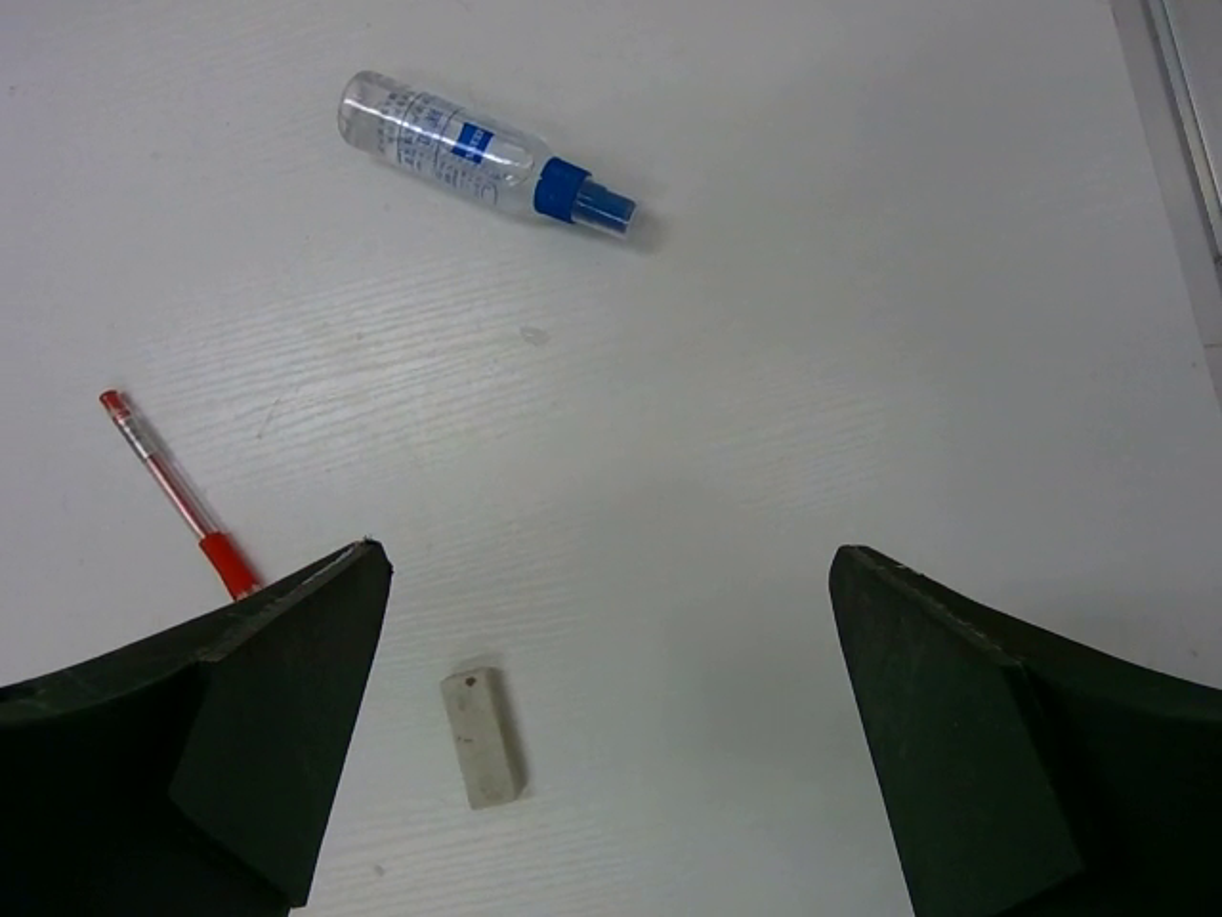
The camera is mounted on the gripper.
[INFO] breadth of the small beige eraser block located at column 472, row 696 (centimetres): 2.2
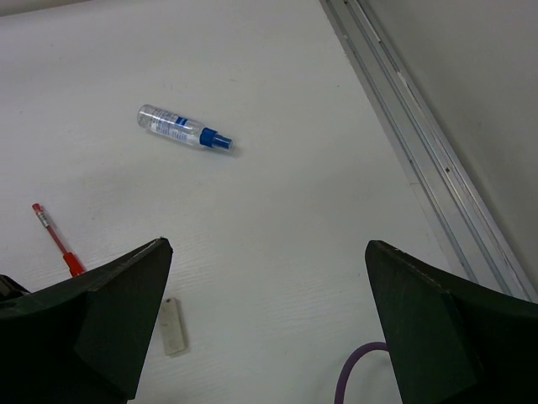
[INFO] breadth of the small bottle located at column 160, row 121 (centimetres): 3.1
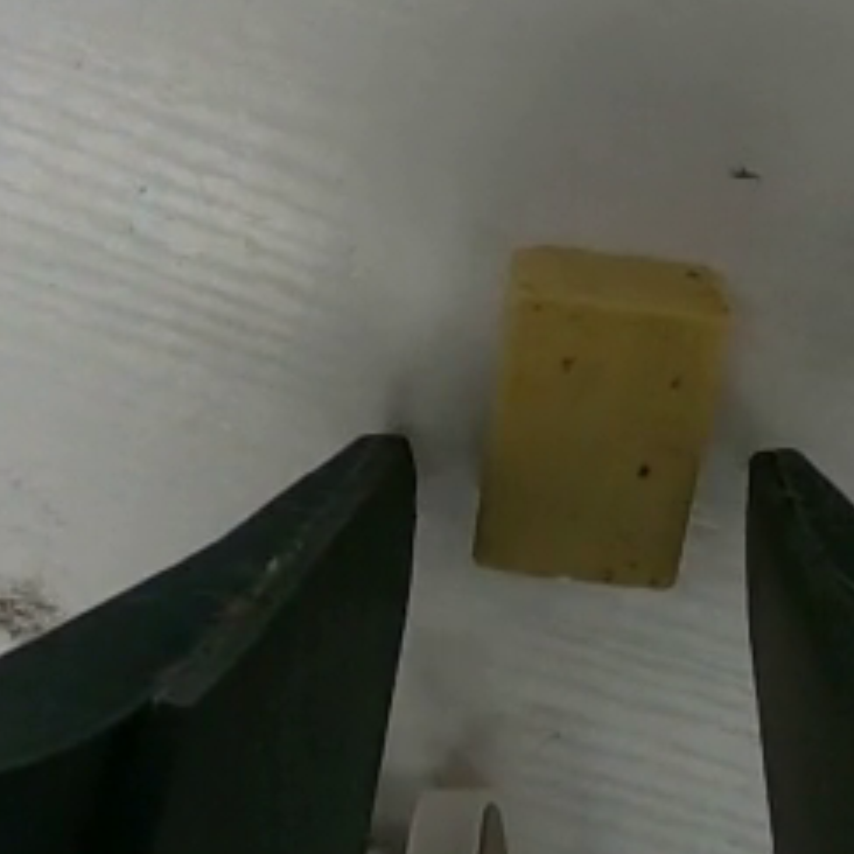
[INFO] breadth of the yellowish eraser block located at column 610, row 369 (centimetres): 2.1
